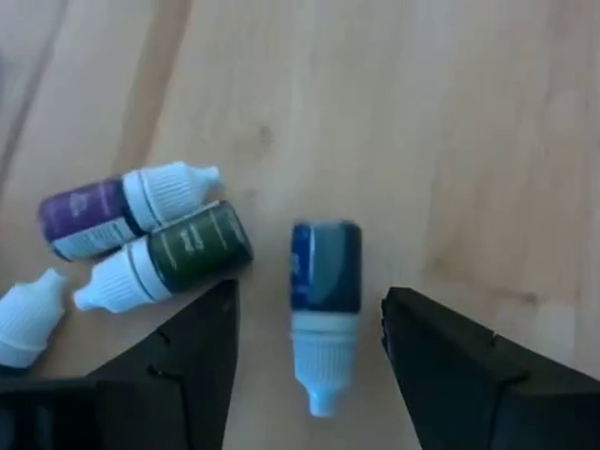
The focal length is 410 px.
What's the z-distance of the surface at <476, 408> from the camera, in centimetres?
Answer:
6.7 cm.
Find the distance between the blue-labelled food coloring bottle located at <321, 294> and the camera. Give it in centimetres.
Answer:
10.2 cm.
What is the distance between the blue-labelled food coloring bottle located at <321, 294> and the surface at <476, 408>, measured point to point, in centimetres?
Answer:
4.4 cm.
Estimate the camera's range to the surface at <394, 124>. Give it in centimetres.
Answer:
13.6 cm.
